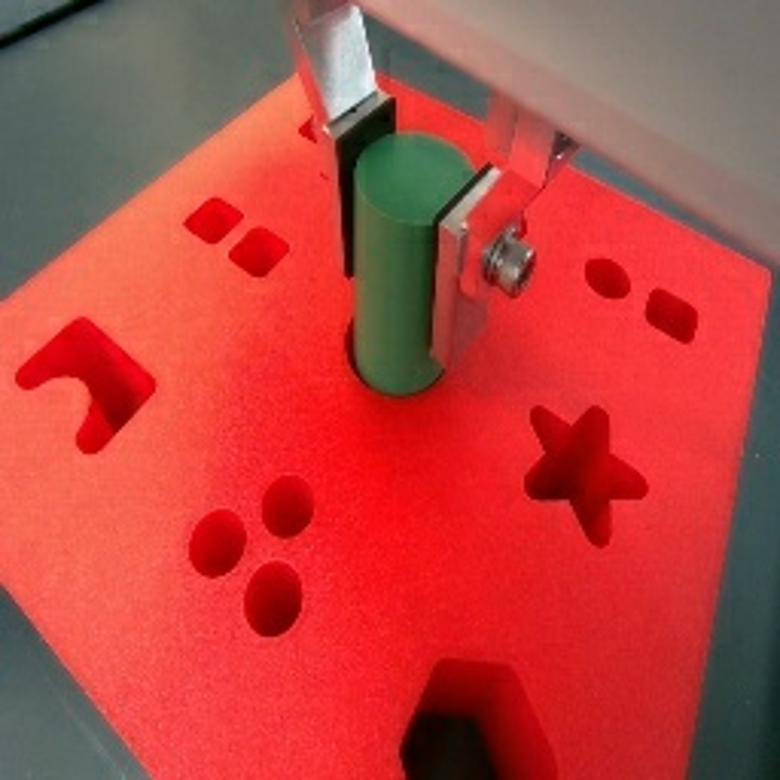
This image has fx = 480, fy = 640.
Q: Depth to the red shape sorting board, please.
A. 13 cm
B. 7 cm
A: A
